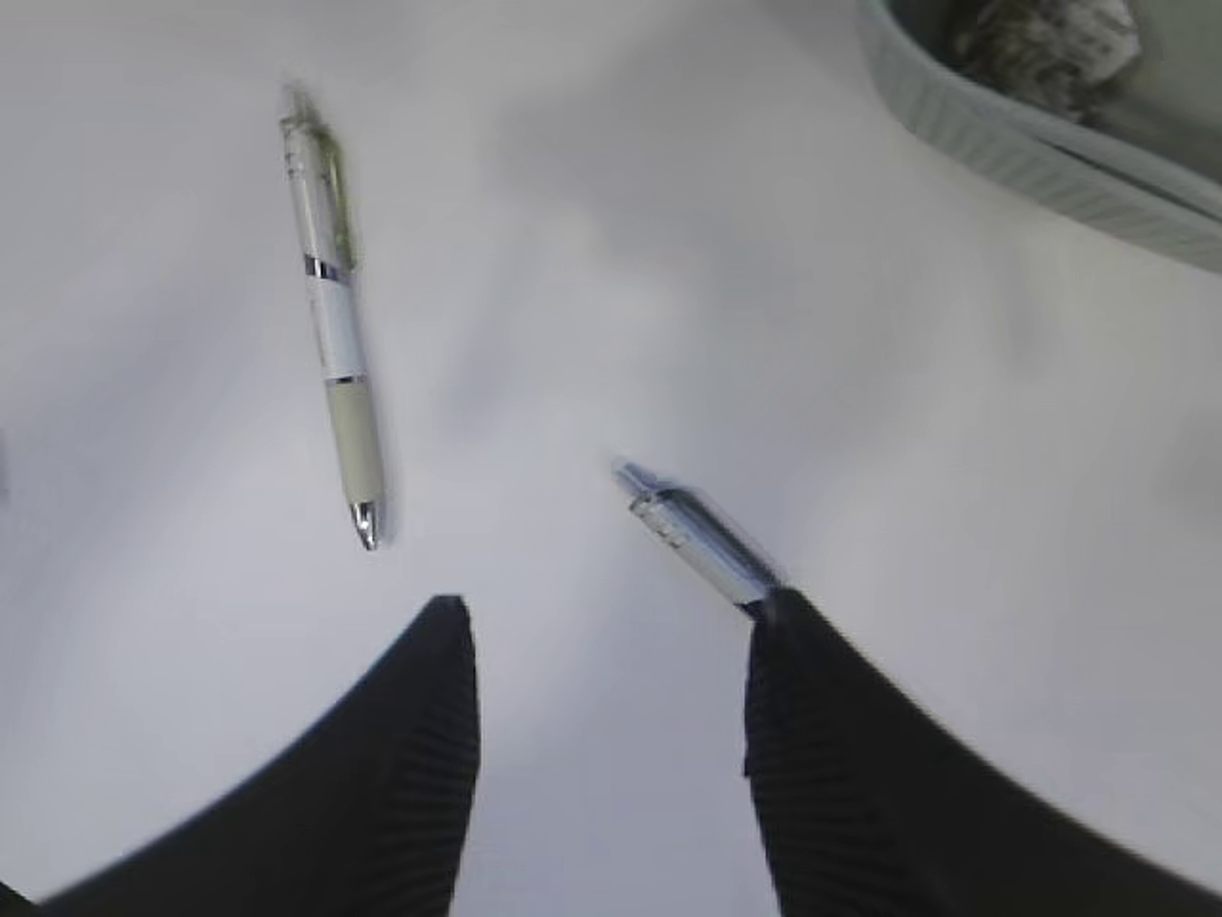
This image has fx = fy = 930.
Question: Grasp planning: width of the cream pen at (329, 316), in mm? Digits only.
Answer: 14

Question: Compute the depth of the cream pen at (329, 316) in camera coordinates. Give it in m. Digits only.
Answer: 0.296

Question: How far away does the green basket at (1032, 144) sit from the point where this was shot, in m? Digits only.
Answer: 0.189

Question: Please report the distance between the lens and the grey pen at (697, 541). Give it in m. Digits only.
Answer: 0.280

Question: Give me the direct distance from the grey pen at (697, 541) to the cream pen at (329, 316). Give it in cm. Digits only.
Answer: 13.5

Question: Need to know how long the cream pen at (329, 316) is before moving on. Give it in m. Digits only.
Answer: 0.149

